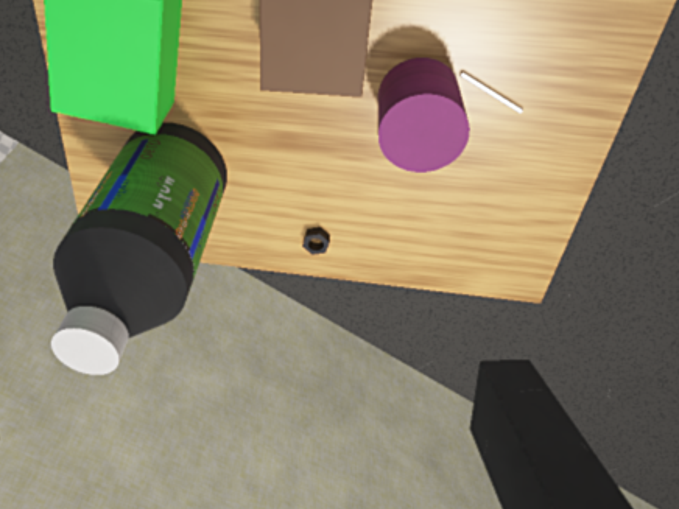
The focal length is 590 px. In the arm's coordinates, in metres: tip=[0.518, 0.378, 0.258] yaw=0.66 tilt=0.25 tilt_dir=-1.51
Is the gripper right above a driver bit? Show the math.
Driver bit: pixel (491, 92)
Spot straight below the gripper: (310, 44)
Gap right in the picture ≈ 0.091 m
Gap up in the picture ≈ -0.041 m
Picture right, in the arm's axes = (cos(yaw), sin(yaw)) = (cos(0.66), sin(0.66)) = (0.790, 0.613)
Picture up, in the arm's axes = (-sin(yaw), cos(yaw)) = (-0.613, 0.790)
Move = gap right × picture right + gap up × picture up = 0.091 × (0.790, 0.613) + (-0.041) × (-0.613, 0.790) = (0.097, 0.023) m
Target = tip + move = (0.518, 0.378) + (0.097, 0.023) = (0.615, 0.401) m
Length of the move = √(0.097² + 0.023²) = 0.100 m
Lined up (within 0.02 m)? 0.100 ≥ 0.02, so no
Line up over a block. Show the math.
Block: pixel (315, 25)
Spot straight below the gripper: (310, 44)
Gap right in the picture ≈ 0.003 m
Gap up in the picture ≈ 0.008 m
Picture right, in the arm's axes = (cos(yaw), sin(yaw)) = (cos(0.66), sin(0.66)) = (0.790, 0.613)
Picture up, in the arm's axes = (-sin(yaw), cos(yaw)) = (-0.613, 0.790)
Move = gap right × picture right + gap up × picture up = 0.003 × (0.790, 0.613) + 0.008 × (-0.613, 0.790) = (-0.003, 0.008) m
Target = tip + move = (0.518, 0.378) + (-0.003, 0.008) = (0.515, 0.386) m
Length of the move = √((-0.003)² + 0.008²) = 0.009 m
Lined up before moving (within 0.02 m)? 0.009 < 0.02, so yes
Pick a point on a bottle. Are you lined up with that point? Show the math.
Bottle: pixel (136, 245)
Spot straight below the gripper: (310, 44)
Gap right in the picture ≈ -0.073 m
Gap up in the picture ≈ -0.075 m
Picture right, in the arm's axes = (cos(yaw), sin(yaw)) = (cos(0.66), sin(0.66)) = (0.790, 0.613)
Picture up, in the arm's axes = (-sin(yaw), cos(yaw)) = (-0.613, 0.790)
Move = gap right × picture right + gap up × picture up = -0.073 × (0.790, 0.613) + (-0.075) × (-0.613, 0.790) = (-0.012, -0.104) m
Target = tip + move = (0.518, 0.378) + (-0.012, -0.104) = (0.506, 0.274) m
Length of the move = √((-0.012)² + (-0.104)²) = 0.105 m
Lined up (within 0.02 m)? 0.105 ≥ 0.02, so no
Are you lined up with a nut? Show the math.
Nut: pixel (316, 246)
Spot straight below the gripper: (310, 44)
Gap right in the picture ≈ 0.004 m
Gap up in the picture ≈ -0.153 m
Picture right, in the arm's axes = (cos(yaw), sin(yaw)) = (cos(0.66), sin(0.66)) = (0.790, 0.613)
Picture up, in the arm's axes = (-sin(yaw), cos(yaw)) = (-0.613, 0.790)
Move = gap right × picture right + gap up × picture up = 0.004 × (0.790, 0.613) + (-0.153) × (-0.613, 0.790) = (0.097, -0.118) m
Target = tip + move = (0.518, 0.378) + (0.097, -0.118) = (0.615, 0.260) m
Length of the move = √(0.097² + (-0.118)²) = 0.153 m
Lined up (within 0.02 m)? 0.153 ≥ 0.02, so no
